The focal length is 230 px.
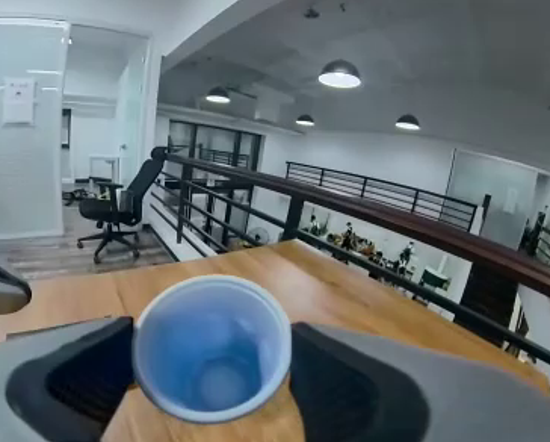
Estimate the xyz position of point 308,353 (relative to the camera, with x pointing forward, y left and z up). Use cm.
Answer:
(8.1, -1.4, -4.8)

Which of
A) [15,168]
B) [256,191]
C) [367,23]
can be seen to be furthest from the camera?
[256,191]

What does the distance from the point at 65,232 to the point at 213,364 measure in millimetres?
3003

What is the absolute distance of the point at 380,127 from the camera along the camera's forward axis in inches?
210.52

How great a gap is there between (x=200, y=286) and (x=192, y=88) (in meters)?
5.708

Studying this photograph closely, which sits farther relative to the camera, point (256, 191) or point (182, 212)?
point (256, 191)

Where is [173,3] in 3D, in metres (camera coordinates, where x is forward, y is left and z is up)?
(1.892, 1.011, 2.605)

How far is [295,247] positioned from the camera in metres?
0.935

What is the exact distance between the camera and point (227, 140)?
6389 millimetres

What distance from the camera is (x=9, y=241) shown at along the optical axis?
1376 mm

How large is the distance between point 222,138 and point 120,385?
681.5cm

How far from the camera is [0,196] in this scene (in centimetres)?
126.1

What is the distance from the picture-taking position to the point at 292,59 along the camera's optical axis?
4344mm

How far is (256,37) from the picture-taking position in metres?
3.520

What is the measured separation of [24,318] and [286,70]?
232.76 inches

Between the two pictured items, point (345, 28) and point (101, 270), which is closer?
point (101, 270)

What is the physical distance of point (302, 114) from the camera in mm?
6436

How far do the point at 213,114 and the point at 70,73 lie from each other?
3317 mm

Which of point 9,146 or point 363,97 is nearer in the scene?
point 9,146

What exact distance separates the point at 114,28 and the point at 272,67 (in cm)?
384.2

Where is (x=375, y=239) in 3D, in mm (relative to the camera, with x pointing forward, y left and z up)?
(5485, -2360, -441)

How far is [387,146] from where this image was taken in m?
5.484

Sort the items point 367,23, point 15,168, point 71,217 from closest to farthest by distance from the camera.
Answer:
point 15,168 → point 71,217 → point 367,23
